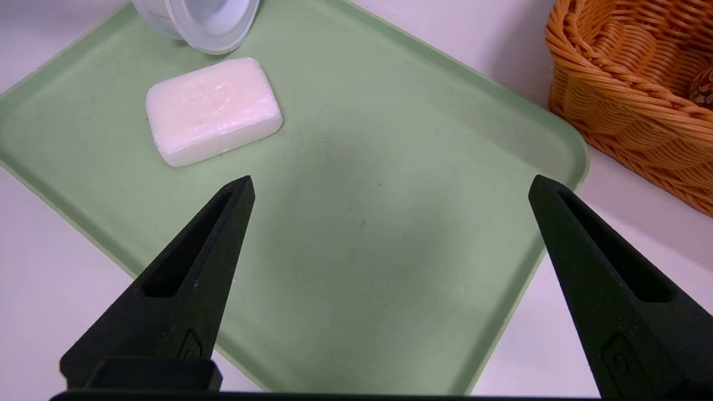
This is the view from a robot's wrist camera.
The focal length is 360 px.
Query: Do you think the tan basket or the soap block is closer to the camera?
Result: tan basket
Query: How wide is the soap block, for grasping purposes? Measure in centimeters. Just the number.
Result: 8.5
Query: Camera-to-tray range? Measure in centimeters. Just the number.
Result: 27.4
